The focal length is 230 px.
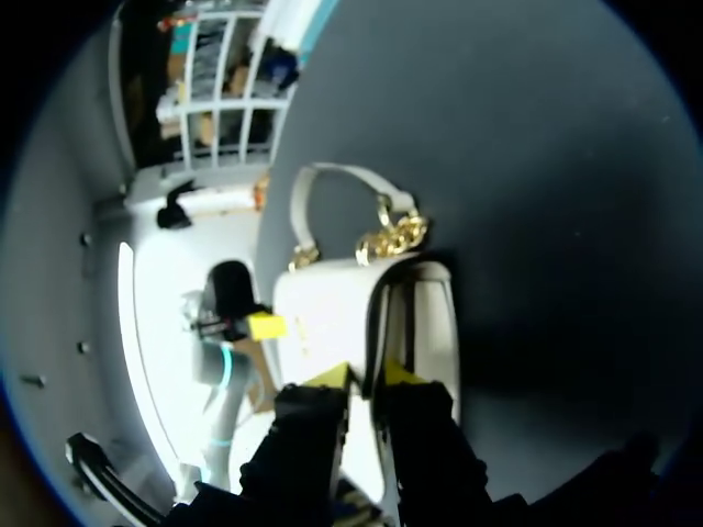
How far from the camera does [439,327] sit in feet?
0.361

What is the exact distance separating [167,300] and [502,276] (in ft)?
9.612

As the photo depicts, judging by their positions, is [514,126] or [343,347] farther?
[343,347]

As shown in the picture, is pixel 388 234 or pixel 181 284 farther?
pixel 181 284

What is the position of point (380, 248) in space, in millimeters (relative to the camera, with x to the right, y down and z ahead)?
(10, -14, 126)

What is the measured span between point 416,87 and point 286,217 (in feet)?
0.944

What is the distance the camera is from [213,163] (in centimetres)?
262.1

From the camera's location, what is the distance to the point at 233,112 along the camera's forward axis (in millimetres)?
2404

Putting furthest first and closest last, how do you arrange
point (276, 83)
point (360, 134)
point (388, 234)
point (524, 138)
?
point (276, 83) → point (360, 134) → point (388, 234) → point (524, 138)

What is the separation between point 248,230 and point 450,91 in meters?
3.188

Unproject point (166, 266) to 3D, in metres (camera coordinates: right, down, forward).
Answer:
(-2.331, -0.092, 2.057)

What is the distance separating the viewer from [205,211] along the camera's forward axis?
2.597 m

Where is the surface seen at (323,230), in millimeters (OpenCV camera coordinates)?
(-38, -43, 223)

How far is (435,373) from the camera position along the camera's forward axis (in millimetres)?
112

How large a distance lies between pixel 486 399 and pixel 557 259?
7.3cm

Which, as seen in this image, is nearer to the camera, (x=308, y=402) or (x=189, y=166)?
(x=308, y=402)

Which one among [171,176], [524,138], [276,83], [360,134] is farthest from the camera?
[171,176]

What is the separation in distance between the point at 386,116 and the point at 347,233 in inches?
3.69

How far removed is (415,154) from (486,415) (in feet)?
0.460

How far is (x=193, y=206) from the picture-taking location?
7.976 feet

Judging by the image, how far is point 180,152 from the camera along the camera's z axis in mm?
2447

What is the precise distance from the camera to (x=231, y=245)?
2605 millimetres

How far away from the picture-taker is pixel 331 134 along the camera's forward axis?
0.183 meters
